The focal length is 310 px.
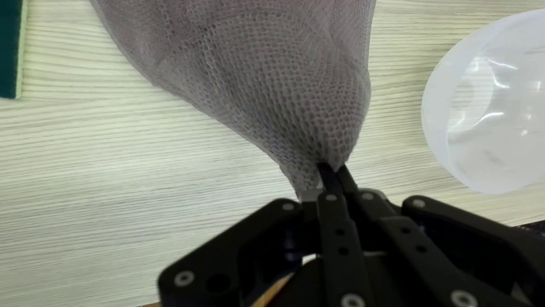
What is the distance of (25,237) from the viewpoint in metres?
0.338

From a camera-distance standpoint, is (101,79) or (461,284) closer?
(461,284)

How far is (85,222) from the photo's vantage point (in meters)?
0.349

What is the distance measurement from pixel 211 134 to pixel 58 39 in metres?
0.165

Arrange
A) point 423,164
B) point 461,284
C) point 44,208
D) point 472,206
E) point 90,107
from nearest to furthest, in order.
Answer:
point 461,284, point 90,107, point 44,208, point 423,164, point 472,206

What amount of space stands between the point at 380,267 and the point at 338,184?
4.8 centimetres

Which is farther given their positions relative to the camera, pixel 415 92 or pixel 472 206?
pixel 472 206

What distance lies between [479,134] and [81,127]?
0.487m

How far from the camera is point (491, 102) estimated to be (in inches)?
16.52

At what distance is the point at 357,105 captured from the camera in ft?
0.541

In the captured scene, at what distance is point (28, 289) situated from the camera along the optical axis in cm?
35.9

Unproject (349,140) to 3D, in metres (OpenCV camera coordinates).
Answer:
(0.038, -0.005, 0.160)

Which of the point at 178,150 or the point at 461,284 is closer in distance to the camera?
the point at 461,284

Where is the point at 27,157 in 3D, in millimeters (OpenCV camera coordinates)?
(-249, 8, 312)

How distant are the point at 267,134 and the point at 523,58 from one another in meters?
0.387

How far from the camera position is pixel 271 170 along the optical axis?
383 millimetres

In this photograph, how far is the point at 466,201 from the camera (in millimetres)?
485

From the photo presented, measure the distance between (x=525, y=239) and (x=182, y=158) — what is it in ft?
1.030

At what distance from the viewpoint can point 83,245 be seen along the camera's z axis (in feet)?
1.172

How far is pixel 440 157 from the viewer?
0.353 m

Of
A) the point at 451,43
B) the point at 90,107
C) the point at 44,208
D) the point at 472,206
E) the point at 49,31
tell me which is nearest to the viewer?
the point at 49,31

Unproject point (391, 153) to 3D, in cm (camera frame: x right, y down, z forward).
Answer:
(15.6, 0.5, 41.9)

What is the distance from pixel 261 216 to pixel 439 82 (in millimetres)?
307
